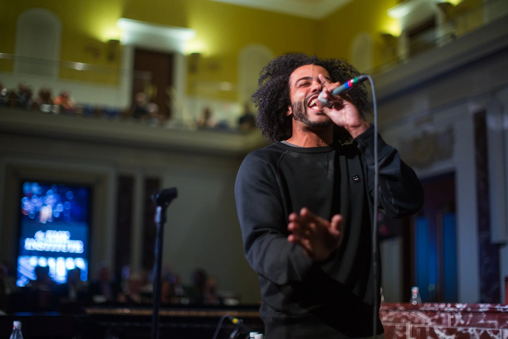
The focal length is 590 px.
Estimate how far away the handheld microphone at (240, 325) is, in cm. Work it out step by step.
Edge pixels: (230, 315), (249, 333)
True size parallel to the image plane ≈ 14.9 cm
Size in pixels = √((249 - 230)² + (333 - 315)²) = 26 px
Depth = focal length · true size / size in pixels = 590 · 14.9 / 26 = 338.1 cm
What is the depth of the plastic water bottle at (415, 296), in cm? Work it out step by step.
Edge pixels: (412, 287), (416, 304)
True size parallel to the image plane ≈ 13.8 cm
Size in pixels = √((416 - 412)² + (304 - 287)²) = 17 px
Depth = focal length · true size / size in pixels = 590 · 13.8 / 17 = 478.9 cm
